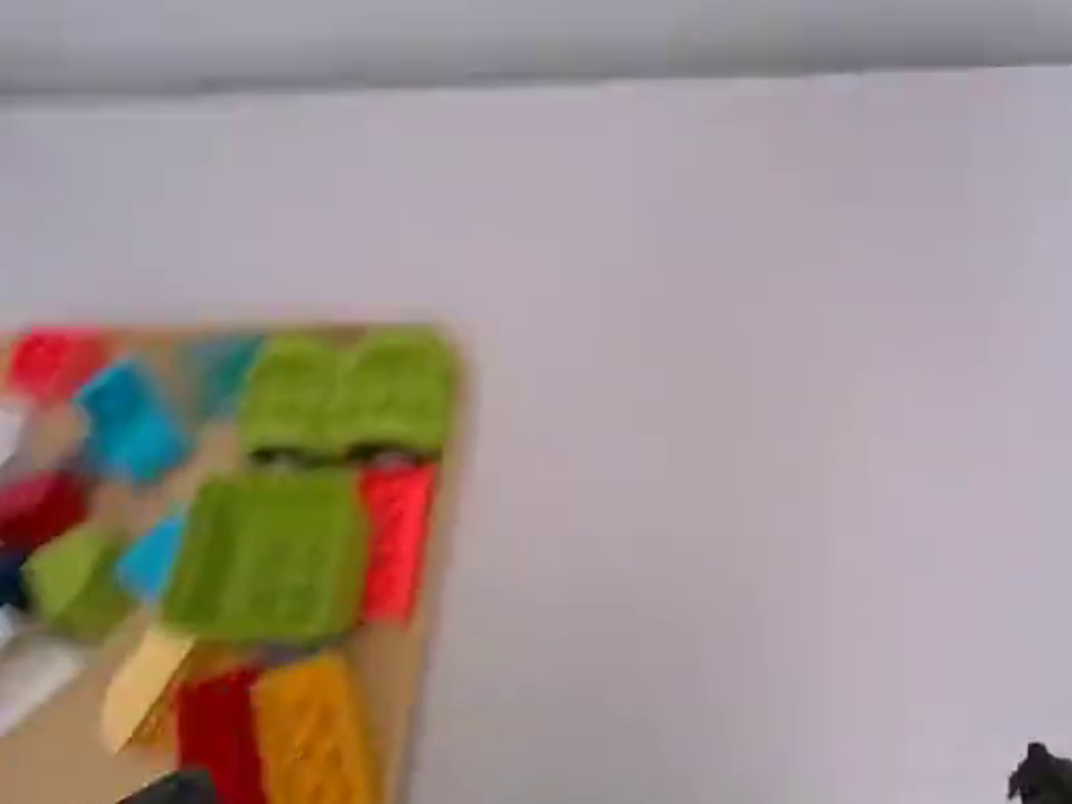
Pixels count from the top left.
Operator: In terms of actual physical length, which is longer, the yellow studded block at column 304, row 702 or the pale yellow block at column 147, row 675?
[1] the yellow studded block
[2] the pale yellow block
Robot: [1]
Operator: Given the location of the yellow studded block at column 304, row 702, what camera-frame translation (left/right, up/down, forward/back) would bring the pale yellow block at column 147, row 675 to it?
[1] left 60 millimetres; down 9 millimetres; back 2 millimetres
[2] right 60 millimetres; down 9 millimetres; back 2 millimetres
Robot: [2]
